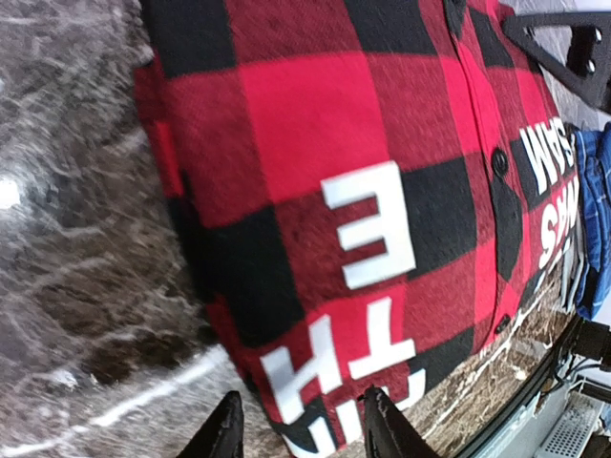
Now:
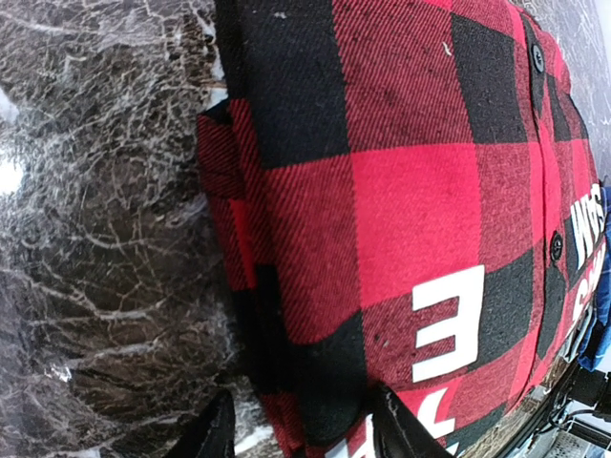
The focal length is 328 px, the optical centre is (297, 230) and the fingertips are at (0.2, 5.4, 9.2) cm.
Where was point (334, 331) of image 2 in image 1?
[244, 218]
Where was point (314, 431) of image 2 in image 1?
[247, 331]
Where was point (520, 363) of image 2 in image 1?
[478, 280]
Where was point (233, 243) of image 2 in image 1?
[162, 158]
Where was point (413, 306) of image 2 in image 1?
[326, 202]
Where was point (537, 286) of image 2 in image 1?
[478, 196]
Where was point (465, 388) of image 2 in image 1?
[414, 302]
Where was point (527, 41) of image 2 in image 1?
out of view
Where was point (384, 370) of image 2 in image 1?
[312, 272]
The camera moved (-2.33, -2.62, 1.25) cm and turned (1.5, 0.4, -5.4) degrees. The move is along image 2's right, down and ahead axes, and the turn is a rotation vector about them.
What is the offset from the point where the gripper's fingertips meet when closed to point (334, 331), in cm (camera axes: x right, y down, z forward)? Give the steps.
Match in image 1: (244, 218)
Lens distortion: small
With the camera's turn undone = (244, 218) rotated by (-1.5, -0.4, 5.4) degrees = (243, 222)
Disparity in y = 222 - 331 = -109 px
Pixels from centre = 222 - 230 = -8 px
Depth = (focal length * move down - pixels from centre * move ahead) / disparity = (328 * (-2.62) - (-8) * 1.25) / (-109) = (-859.36 - (-10)) / (-109) = -849.36 / (-109) = 7.8 cm
Right of the camera = (x - centre x) * depth / focal length = (334 - 297) * 7.8 / 328 = 0.9 cm
Down from the camera = (y - centre y) * depth / focal length = (331 - 230) * 7.8 / 328 = 2.4 cm
Offset = (right, down, depth) - fingertips = (0.9, 2.4, 7.8) - (0.2, 5.4, 9.2) = (0.7, -3.0, -1.4) cm
Between the fingers? no
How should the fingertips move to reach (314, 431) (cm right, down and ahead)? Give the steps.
Match in image 1: (247, 331)
Lens distortion: too large to triangulate
Depth by eye: about 8.0 cm
Right of the camera: about 0.5 cm
Down from the camera: about 5.6 cm
Offset = (right, down, depth) - fingertips = (0.5, 5.6, 8.0) - (0.2, 5.4, 9.2) = (0.3, 0.2, -1.2) cm
Between the fingers? yes
